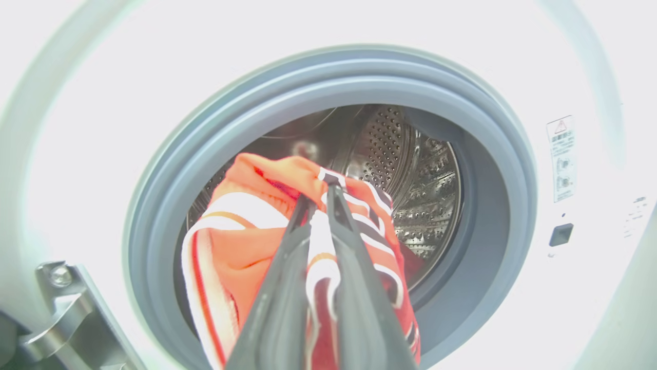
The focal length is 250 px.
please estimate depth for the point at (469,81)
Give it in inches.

6.3 in

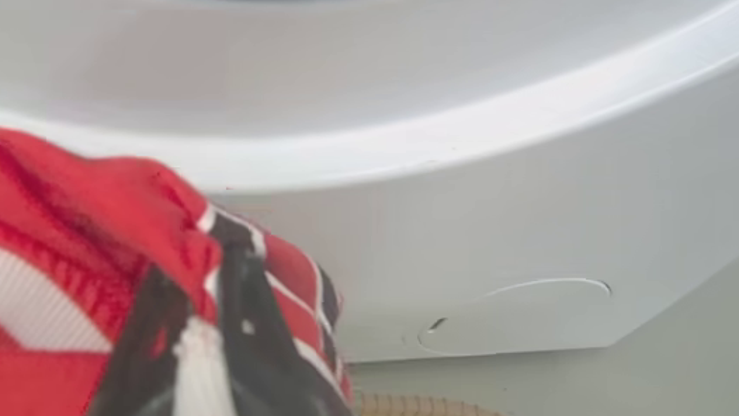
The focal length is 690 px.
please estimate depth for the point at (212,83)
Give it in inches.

10.1 in

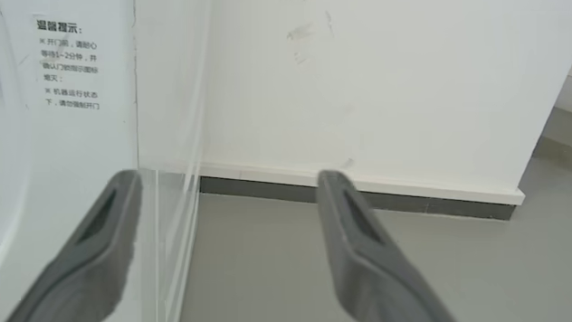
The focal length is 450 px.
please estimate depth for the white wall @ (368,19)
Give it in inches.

33.0 in

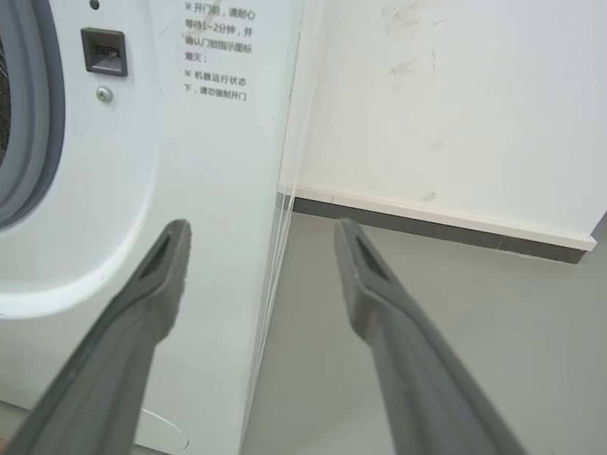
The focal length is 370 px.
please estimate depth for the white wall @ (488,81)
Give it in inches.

28.6 in

